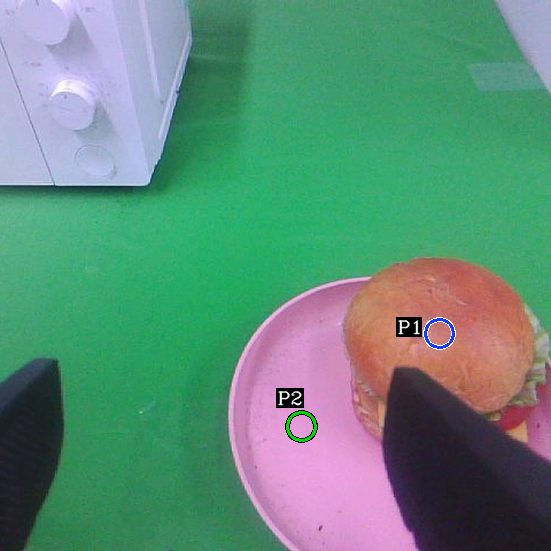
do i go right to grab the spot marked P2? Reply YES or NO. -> YES
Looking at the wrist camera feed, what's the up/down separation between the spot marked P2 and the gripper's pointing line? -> 16.3 centimeters down
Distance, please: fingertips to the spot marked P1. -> 20.7 centimeters
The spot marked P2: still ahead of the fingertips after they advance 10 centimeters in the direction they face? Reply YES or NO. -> YES
